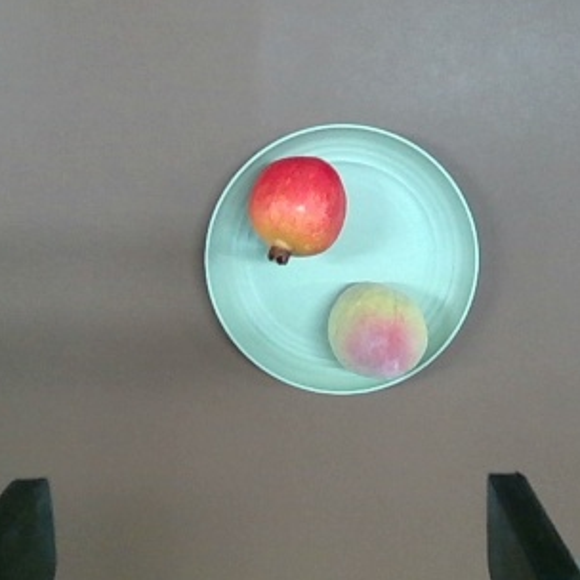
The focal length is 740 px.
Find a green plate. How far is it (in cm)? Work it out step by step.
Position in the image: (411, 241)
Endpoints: (205, 259), (477, 259)
Apparent size = 477 - 205 = 272 px
True size ~ 22.6 cm
Depth = focal length * true size / apparent size = 740 * 22.6 / 272 = 61.5 cm
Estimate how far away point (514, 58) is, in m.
0.606
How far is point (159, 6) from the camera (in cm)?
60.9
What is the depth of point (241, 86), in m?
0.615
